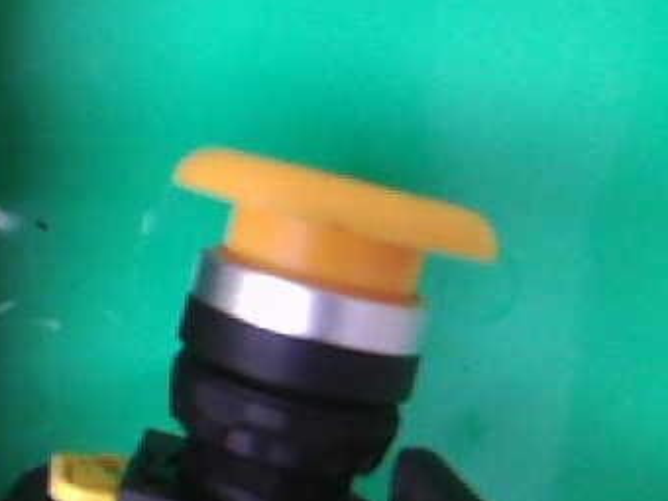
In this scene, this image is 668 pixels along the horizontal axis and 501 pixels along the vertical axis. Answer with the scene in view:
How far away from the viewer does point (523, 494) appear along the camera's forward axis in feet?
0.623

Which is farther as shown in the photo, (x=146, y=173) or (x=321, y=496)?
(x=146, y=173)

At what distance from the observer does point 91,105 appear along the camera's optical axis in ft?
0.545

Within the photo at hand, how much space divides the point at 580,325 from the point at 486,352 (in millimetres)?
20

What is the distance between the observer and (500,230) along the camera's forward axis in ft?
0.614

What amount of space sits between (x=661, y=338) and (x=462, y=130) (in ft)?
0.188

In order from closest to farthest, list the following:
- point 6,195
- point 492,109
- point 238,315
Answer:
point 238,315, point 6,195, point 492,109

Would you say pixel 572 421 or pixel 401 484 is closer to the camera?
pixel 401 484

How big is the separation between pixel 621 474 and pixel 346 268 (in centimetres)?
11.7

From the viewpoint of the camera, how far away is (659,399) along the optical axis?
0.198 meters

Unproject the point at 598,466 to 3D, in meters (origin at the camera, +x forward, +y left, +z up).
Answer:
(0.195, -0.051, -0.042)

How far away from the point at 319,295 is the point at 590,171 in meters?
0.108

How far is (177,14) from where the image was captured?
0.169 metres

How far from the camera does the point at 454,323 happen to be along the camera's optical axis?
0.185 m

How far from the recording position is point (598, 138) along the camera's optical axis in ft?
0.629

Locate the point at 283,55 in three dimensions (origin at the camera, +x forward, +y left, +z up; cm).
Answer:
(17.5, 0.9, 3.5)

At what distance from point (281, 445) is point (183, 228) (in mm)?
80

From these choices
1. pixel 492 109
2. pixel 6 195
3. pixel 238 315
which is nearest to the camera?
pixel 238 315

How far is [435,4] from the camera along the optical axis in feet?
0.597

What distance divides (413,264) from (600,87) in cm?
9.9

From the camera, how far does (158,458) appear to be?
0.110 meters

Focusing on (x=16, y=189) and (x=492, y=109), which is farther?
(x=492, y=109)

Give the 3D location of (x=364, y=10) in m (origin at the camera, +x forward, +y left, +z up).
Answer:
(0.178, -0.005, 0.043)
